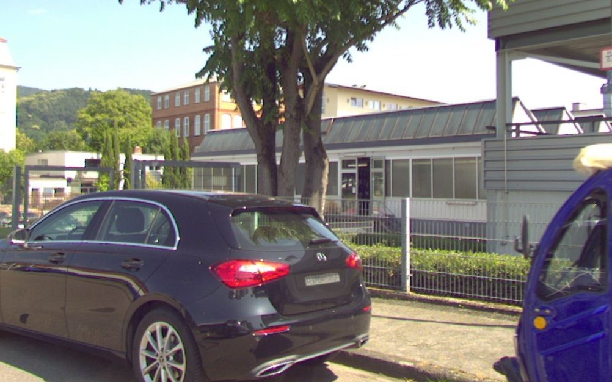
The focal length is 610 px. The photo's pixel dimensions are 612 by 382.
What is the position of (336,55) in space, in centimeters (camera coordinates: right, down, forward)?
(55, -245, 1118)

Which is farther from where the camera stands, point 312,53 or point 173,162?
point 173,162

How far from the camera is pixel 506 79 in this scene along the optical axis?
12.9 metres

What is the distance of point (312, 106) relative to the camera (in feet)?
35.6

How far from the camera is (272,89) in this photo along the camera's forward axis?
11.3 metres

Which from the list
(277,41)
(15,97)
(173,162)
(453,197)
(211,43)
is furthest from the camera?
(173,162)

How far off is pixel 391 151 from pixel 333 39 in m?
22.8

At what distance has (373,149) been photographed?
3400 centimetres

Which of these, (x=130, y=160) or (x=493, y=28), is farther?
(x=130, y=160)

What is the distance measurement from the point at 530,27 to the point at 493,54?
2.93 feet

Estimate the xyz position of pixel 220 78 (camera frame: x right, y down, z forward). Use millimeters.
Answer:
(-1654, -2133, 11664)

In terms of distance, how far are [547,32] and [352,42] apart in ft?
15.8

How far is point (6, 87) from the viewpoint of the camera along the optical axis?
6285cm

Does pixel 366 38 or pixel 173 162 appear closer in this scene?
pixel 366 38

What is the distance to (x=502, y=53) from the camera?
513 inches

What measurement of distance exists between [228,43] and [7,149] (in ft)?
201

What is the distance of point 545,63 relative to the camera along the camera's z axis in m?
14.3

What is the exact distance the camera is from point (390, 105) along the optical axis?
77.7 m

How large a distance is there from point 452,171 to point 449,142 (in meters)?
1.67

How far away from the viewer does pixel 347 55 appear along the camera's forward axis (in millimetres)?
10212

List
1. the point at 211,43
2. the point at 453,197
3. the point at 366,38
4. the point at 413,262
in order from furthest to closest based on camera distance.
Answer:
the point at 453,197 → the point at 211,43 → the point at 366,38 → the point at 413,262

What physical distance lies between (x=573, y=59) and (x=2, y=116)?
6175 cm

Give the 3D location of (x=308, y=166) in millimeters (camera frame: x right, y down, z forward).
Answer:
(36, -461, 11906)
